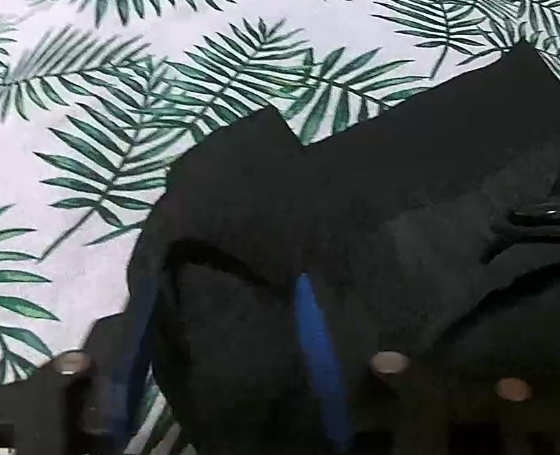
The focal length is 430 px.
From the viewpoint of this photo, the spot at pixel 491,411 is 7 centimeters away.
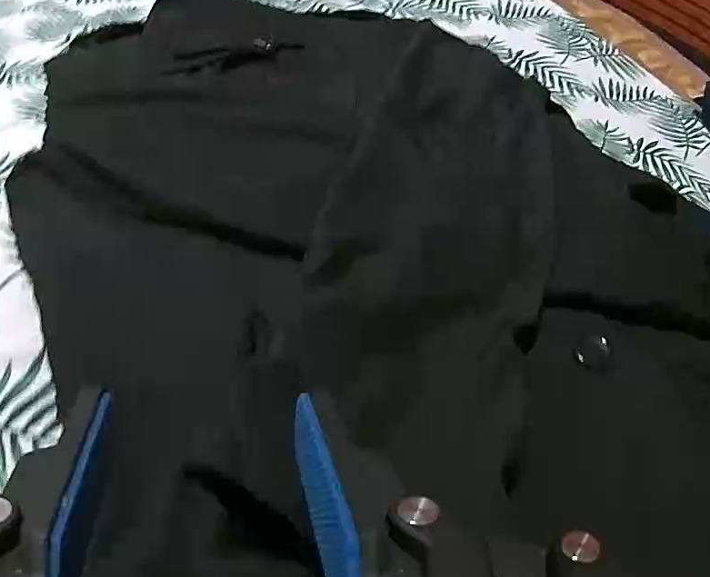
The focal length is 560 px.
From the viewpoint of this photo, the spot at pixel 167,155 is 33 centimeters away.
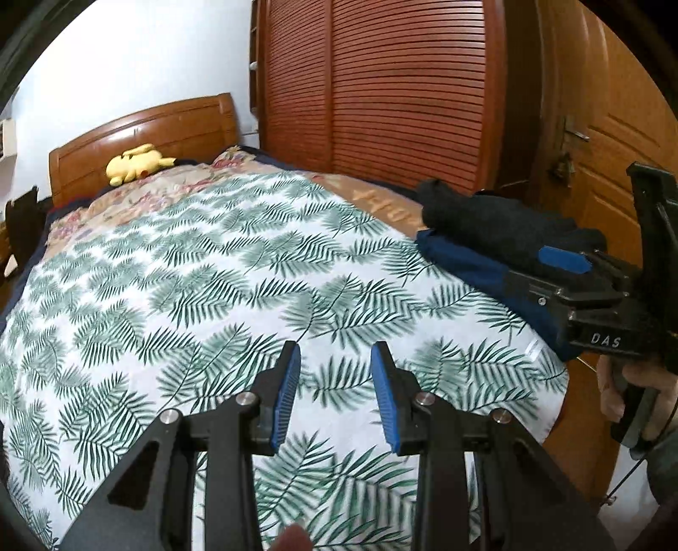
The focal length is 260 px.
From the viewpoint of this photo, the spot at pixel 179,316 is 38 centimeters away.
